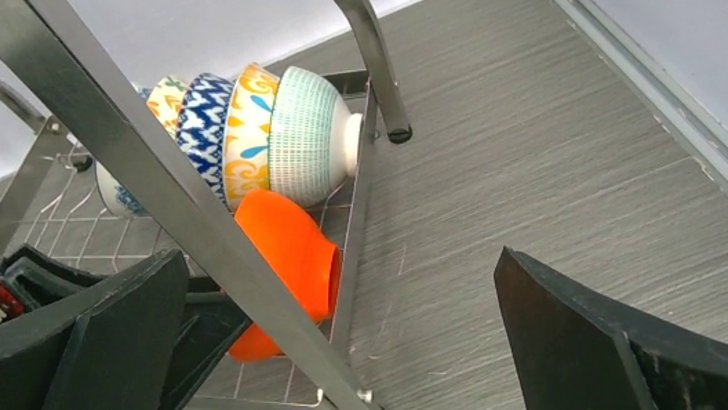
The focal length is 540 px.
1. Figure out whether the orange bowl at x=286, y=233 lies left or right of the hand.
left
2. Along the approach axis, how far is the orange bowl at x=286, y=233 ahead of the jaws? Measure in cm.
11.1
